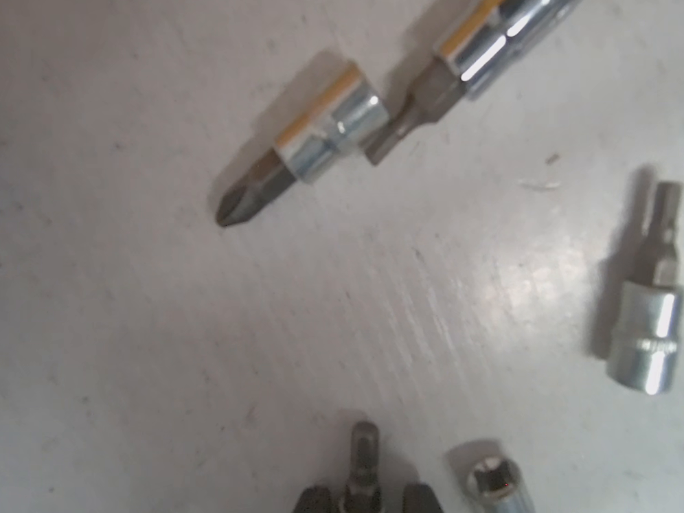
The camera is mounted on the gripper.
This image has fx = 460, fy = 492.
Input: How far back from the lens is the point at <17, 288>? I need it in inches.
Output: ~3.3 inches
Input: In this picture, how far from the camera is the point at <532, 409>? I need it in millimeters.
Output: ~92 millimeters
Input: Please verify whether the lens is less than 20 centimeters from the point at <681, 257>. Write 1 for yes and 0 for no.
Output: 1
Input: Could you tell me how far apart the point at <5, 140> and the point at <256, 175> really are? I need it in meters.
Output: ~0.044 meters
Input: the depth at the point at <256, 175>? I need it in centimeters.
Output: ~7.4 centimeters
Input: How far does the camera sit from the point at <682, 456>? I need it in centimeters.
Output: ~9.7 centimeters
